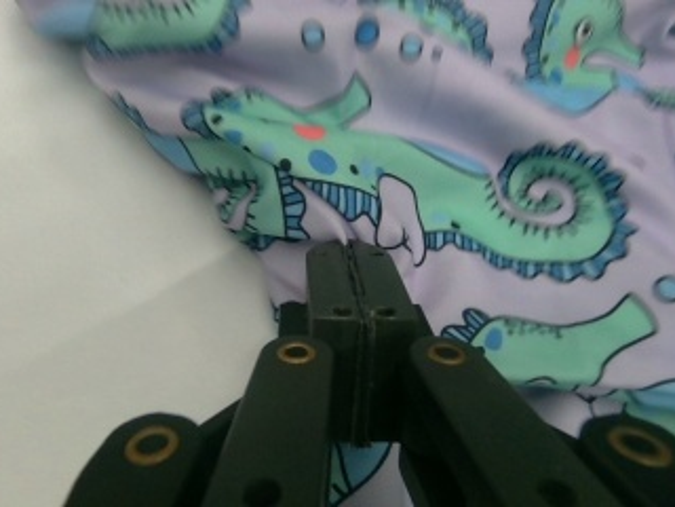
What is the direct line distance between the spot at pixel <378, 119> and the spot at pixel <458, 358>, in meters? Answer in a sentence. The spot at pixel <378, 119> and the spot at pixel <458, 358> sit about 0.087 m from each other.
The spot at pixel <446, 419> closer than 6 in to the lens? yes
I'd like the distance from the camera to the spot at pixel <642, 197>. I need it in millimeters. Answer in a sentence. The spot at pixel <642, 197> is at a depth of 140 mm.
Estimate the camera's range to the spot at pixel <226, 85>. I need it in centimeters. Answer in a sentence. In camera coordinates, the spot at pixel <226, 85> has a depth of 12.3 cm.
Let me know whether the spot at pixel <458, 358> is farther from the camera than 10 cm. no
